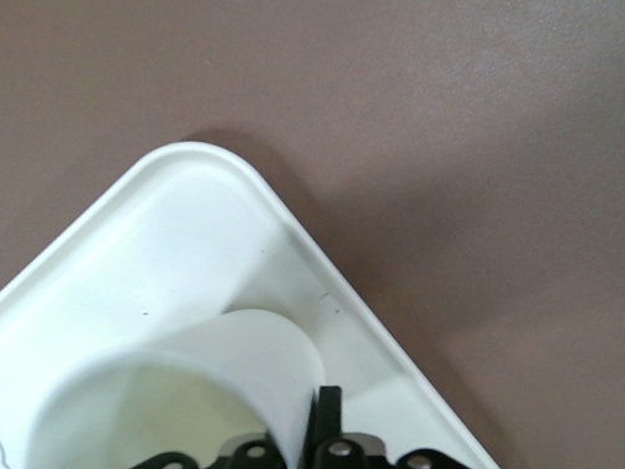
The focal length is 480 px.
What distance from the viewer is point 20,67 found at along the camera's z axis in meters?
0.20

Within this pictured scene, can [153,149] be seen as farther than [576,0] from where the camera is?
Yes

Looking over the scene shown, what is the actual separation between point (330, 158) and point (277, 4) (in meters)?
0.06

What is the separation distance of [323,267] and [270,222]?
0.03 meters

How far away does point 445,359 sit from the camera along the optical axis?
0.19m

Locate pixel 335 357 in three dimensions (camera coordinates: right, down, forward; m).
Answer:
(0.010, 0.050, 0.195)

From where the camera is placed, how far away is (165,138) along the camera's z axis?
0.19 metres

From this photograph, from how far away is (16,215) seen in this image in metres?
0.21

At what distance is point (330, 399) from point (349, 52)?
0.400ft

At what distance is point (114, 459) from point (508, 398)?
0.15 meters

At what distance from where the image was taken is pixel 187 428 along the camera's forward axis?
19.0 centimetres

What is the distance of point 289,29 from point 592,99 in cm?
11.3

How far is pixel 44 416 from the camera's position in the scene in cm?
14.2

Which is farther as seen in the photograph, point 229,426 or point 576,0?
point 229,426

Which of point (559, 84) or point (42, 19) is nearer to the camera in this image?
point (559, 84)

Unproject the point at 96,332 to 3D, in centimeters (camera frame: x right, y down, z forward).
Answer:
(-9.4, 4.3, 21.2)

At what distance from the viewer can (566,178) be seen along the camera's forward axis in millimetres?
171

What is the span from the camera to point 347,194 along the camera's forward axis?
0.19 m

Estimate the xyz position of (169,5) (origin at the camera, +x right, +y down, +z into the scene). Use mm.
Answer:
(-54, -87, 183)

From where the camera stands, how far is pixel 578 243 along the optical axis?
0.17 meters

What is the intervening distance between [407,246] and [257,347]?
0.07 metres
